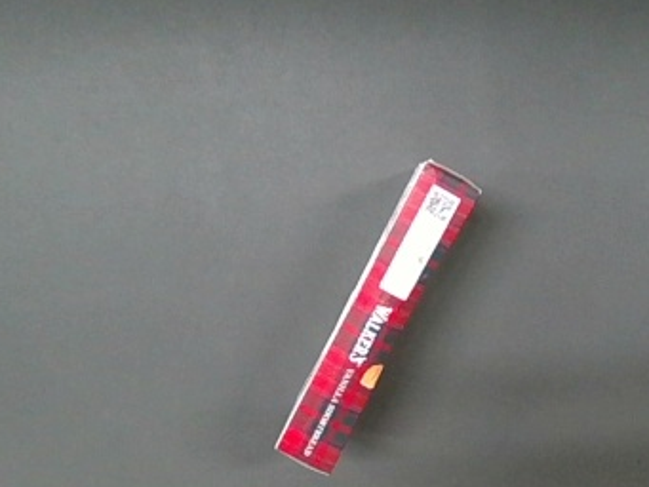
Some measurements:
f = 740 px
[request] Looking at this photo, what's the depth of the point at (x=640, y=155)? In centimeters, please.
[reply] Approx. 52.9 cm
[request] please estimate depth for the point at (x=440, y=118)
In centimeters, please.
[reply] Approx. 54.1 cm
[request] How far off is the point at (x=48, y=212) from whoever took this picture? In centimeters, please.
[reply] Approx. 57.0 cm
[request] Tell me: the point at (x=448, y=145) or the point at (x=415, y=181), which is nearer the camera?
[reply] The point at (x=415, y=181)
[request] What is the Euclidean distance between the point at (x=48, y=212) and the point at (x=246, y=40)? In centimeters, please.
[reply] Approx. 19.1 cm
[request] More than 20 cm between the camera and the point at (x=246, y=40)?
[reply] Yes
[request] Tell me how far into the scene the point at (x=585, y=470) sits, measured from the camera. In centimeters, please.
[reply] Approx. 54.4 cm
